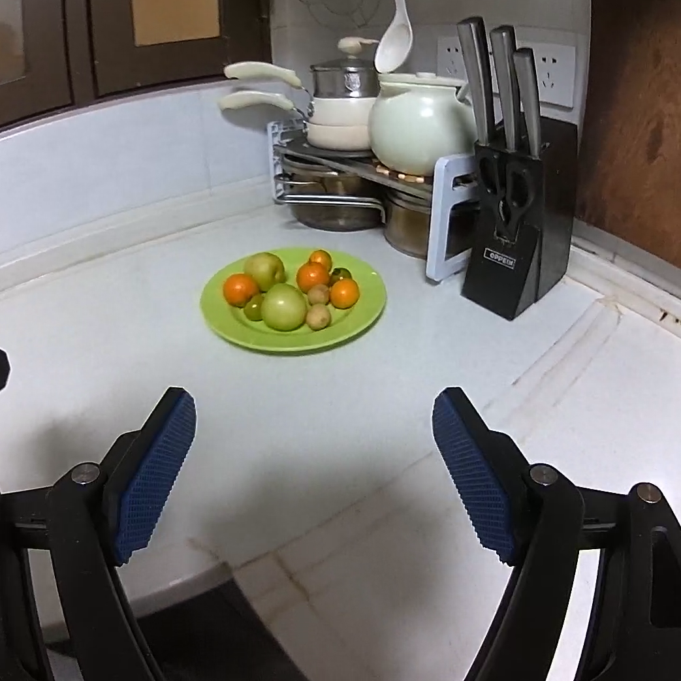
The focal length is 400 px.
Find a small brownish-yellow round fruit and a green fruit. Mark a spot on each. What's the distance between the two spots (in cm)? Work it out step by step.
Small brownish-yellow round fruit: at (316, 317), depth ≈ 42.1 cm
Green fruit: at (284, 308), depth ≈ 41.7 cm
Offset in the image plane ≈ 3.5 cm
Depth offset = 42.1 - 41.7 = 0.4 cm
Total distance = sqrt(offset in the image plane^2 + depth offset^2) = sqrt(3.5^2 + 0.4^2) = 3.5 cm
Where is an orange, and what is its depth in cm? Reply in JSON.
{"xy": [241, 288], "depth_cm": 45.6}
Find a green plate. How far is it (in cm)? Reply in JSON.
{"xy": [222, 317], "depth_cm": 44.1}
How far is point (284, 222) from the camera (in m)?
0.70
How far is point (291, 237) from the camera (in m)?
0.65
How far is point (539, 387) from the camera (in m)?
0.34
